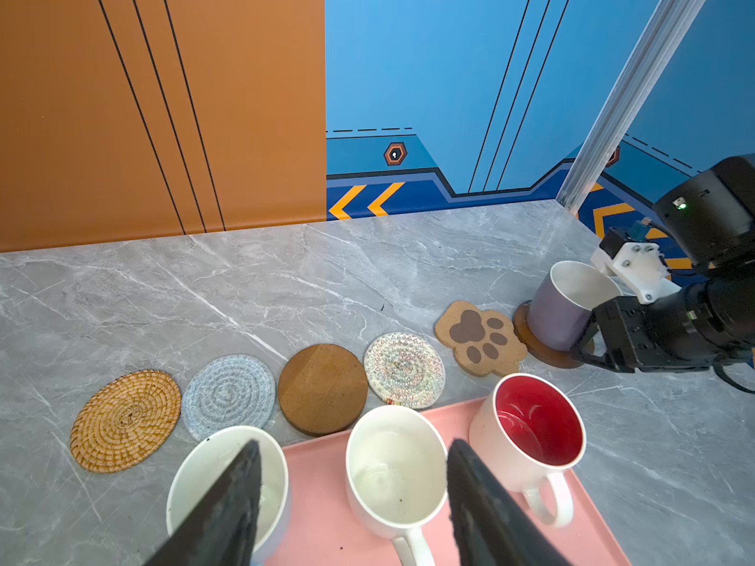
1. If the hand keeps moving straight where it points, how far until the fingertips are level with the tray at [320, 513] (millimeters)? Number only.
117
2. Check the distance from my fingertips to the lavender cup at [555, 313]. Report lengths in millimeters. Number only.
405
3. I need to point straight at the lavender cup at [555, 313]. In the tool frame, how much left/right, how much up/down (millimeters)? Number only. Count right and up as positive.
261, -133
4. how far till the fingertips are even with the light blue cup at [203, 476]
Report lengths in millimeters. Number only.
98
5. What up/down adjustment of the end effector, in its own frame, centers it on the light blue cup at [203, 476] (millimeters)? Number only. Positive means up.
-154
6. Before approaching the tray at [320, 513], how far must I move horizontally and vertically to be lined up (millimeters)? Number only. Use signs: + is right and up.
-32, -240
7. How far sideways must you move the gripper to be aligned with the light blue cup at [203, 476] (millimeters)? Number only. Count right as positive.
-118
